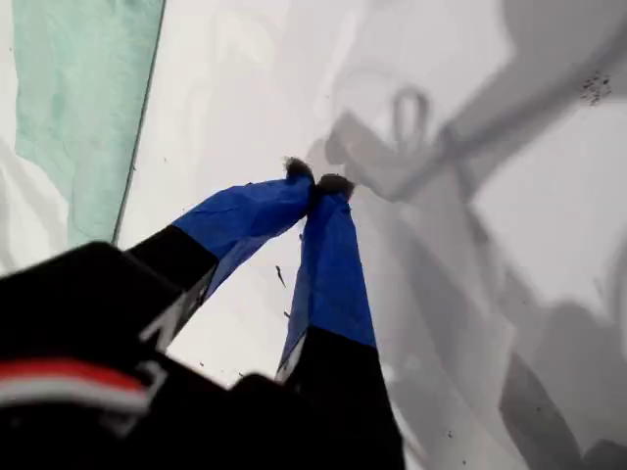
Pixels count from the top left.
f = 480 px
- distance from camera to the spot at x=546, y=414: 14 cm
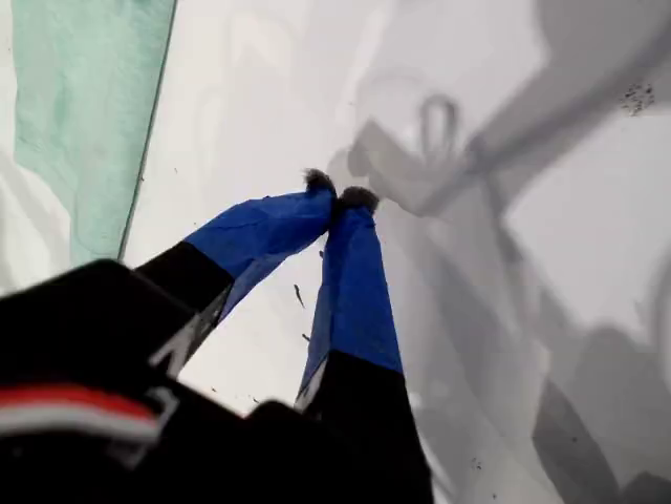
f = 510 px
- distance from camera to the spot at x=386, y=67: 16 cm
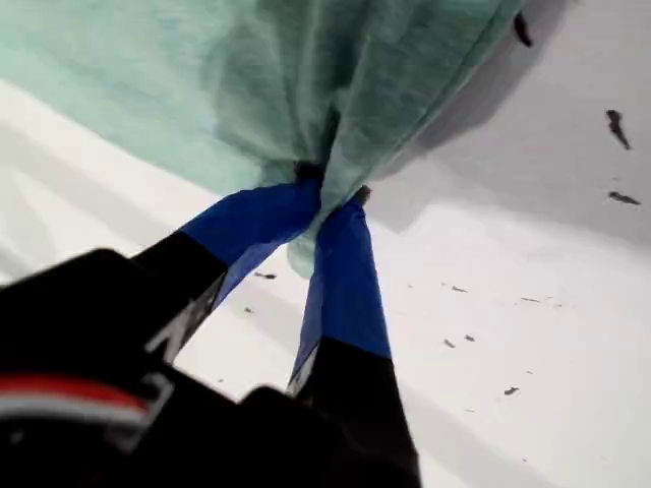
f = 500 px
- distance from camera to the spot at x=582, y=368: 15 cm
